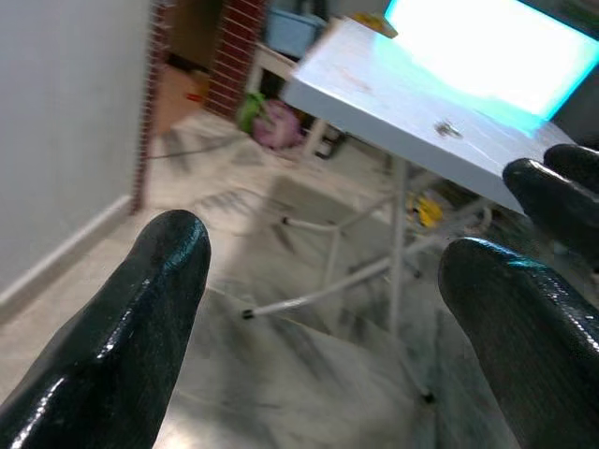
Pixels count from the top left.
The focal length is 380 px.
### How far into the scene is pixel (475, 144), counting from the camera? [millimetres] Just the number.
705

### How far off is pixel (380, 412) from whoever took this picture? [millimetres] Just the number.
1015

### How much extra depth does pixel (237, 296) have over pixel (168, 285)? [millimetres] Just the number.
1047

### Pixel (125, 282) is how far from the camera? [millimetres] Just the number.
69

### What is the depth value of pixel (96, 298)? [millimetres] Just the number.
67

### How far is pixel (124, 223) from me, looking through this camera? [millimetres] Just the number.
1157

### Tell me how far it is between pixel (124, 223) and pixel (475, 144). [millimetres] Just the number.
990

